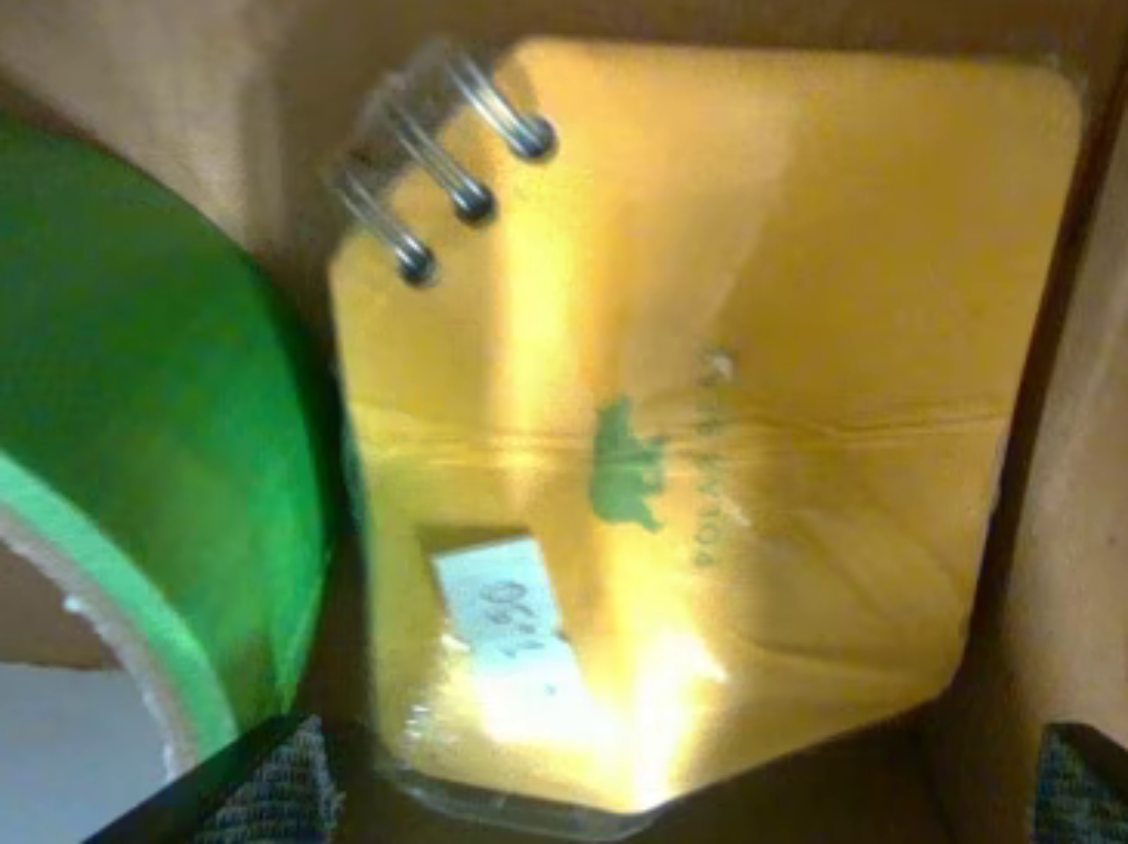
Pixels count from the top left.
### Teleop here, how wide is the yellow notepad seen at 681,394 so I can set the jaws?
7.4 cm.

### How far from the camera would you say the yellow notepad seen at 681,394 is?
10.7 cm.

